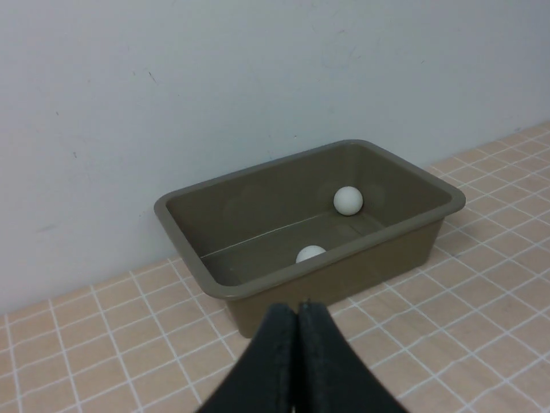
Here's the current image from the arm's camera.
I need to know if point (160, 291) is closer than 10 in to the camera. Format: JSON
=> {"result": false}
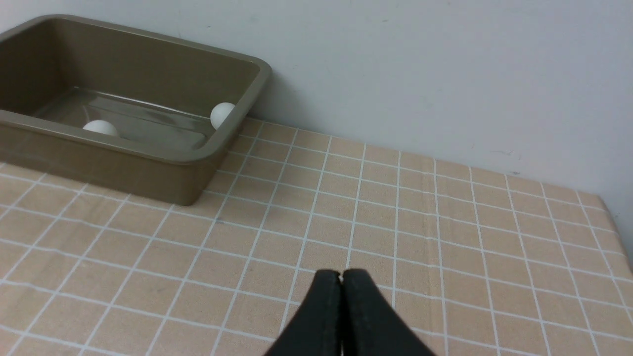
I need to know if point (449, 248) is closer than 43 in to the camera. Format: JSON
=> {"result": true}
